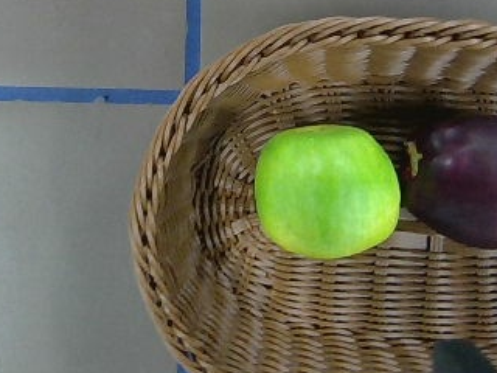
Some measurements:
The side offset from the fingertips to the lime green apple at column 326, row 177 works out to 0.079m to the right.
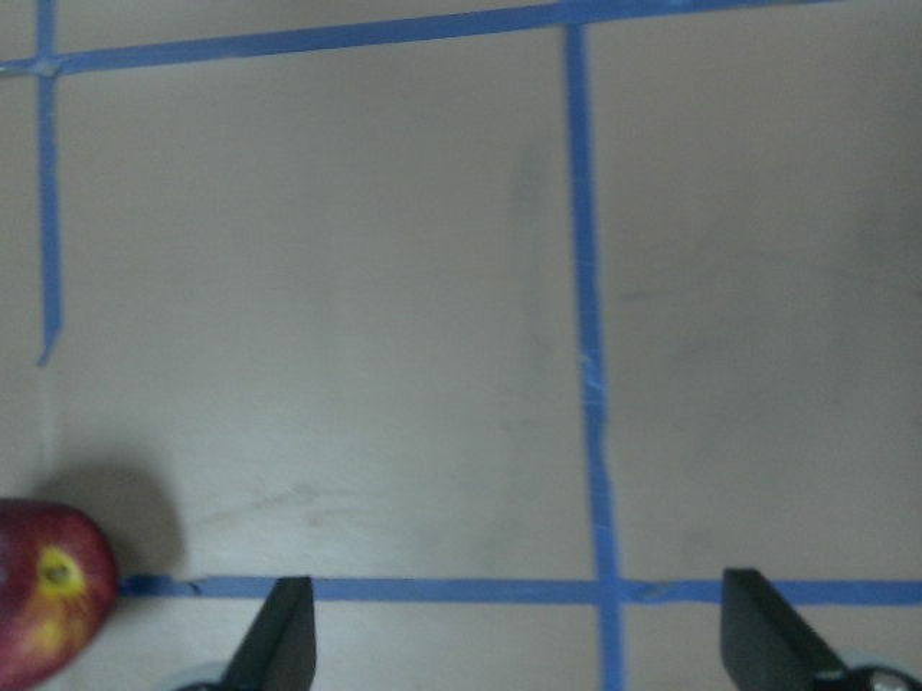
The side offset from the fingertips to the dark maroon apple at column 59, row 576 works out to 0.178m to the left.
